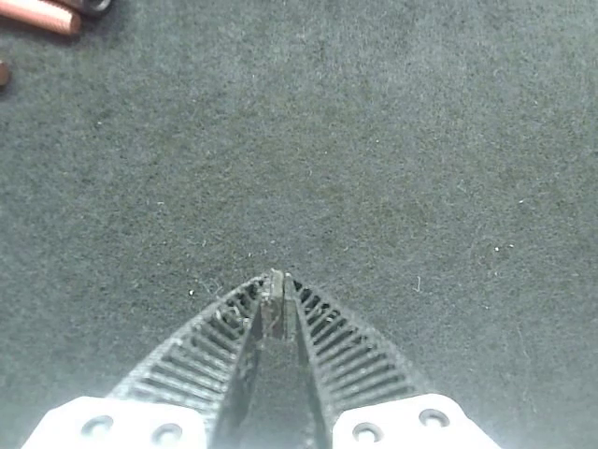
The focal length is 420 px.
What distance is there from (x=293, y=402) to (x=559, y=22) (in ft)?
0.56

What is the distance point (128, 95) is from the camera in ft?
0.51

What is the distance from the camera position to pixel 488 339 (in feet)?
0.50

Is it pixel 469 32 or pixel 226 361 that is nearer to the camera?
pixel 226 361

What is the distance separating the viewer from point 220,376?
8.9 cm

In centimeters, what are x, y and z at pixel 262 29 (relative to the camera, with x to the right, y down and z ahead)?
(-1.2, -7.0, 15.9)

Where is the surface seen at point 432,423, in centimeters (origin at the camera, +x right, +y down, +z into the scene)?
(2.4, 3.6, 7.6)

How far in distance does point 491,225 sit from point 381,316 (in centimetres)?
5.3

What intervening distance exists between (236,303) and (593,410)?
0.14 m

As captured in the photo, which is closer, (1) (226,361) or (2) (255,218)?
(1) (226,361)

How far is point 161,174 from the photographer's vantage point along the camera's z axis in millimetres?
152

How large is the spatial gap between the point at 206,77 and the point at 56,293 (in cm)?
9.2

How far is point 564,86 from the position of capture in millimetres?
160

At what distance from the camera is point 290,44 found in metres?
0.16

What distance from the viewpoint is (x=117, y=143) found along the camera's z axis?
153mm

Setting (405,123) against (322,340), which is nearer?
(322,340)

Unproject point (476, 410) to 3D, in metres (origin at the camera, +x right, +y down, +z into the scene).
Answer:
(0.064, 0.068, 0.151)

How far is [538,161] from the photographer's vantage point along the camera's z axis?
0.524ft

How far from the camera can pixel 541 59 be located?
0.16 metres

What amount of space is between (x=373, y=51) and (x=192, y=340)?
0.397 ft

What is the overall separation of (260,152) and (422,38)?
74 millimetres
